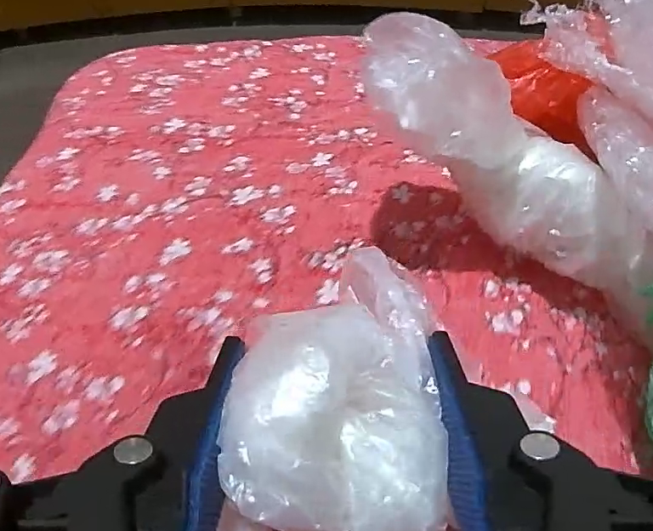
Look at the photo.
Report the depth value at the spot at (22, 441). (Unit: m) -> 0.142 m
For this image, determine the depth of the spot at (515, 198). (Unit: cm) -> 16.1 cm
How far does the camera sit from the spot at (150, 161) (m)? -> 0.235 m
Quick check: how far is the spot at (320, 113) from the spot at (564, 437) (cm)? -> 18.9 cm
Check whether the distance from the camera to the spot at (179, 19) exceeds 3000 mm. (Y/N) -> N
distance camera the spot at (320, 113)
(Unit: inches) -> 10.1 in
